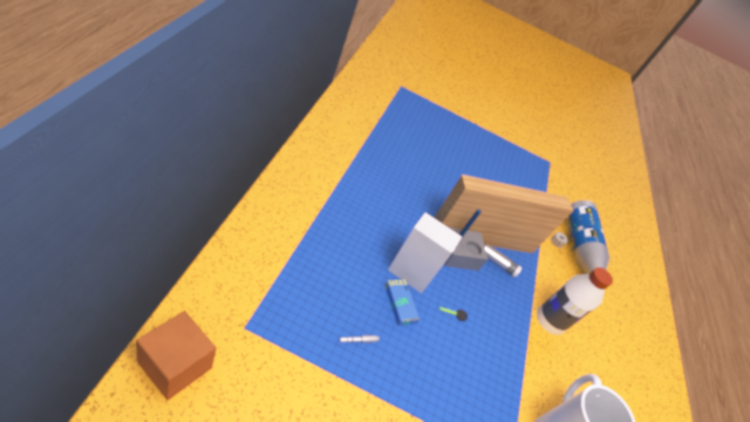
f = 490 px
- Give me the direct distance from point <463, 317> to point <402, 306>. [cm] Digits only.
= 10.3
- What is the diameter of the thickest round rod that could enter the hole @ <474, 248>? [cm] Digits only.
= 2.7
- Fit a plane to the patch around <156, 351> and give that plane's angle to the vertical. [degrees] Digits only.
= 89
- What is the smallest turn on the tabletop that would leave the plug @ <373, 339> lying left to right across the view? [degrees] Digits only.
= 11
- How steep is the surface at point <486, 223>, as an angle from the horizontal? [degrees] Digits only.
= 90
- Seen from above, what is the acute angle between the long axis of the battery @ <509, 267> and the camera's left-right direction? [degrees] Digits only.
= 32
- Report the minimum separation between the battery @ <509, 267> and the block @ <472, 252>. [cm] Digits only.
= 0.6
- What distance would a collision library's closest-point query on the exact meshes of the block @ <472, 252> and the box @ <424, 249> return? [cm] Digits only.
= 3.8
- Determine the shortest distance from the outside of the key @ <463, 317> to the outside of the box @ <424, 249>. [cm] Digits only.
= 3.2
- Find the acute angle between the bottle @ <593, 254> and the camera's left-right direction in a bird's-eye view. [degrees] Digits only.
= 82
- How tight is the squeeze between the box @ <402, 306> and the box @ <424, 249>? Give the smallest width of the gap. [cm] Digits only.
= 0.6
